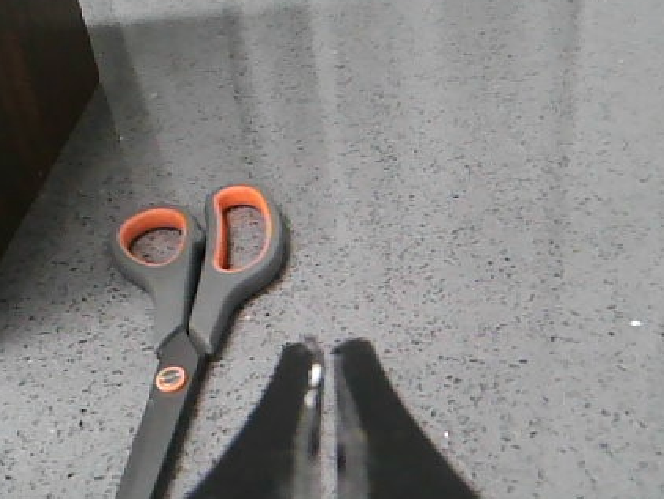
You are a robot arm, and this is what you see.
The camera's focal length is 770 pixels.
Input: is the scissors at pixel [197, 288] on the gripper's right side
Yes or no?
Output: No.
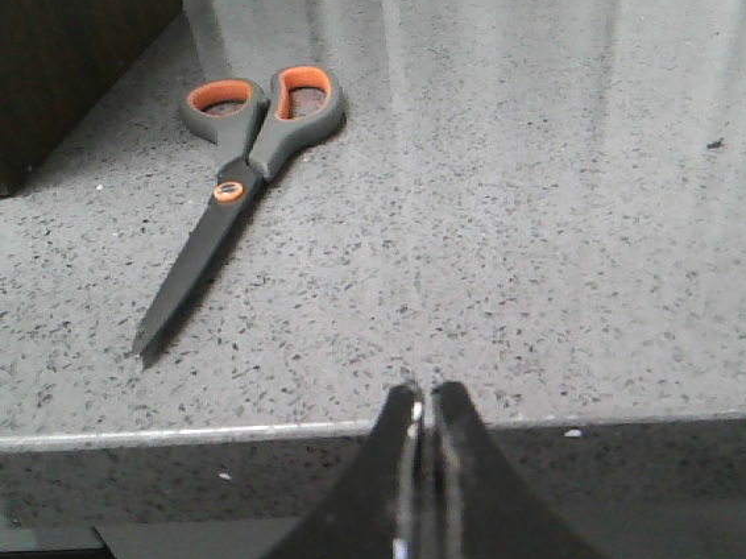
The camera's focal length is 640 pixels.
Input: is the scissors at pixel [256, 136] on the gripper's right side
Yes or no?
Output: No.
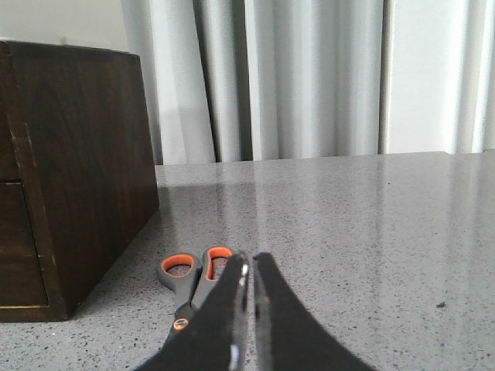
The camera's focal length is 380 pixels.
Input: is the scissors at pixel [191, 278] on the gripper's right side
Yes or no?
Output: No.
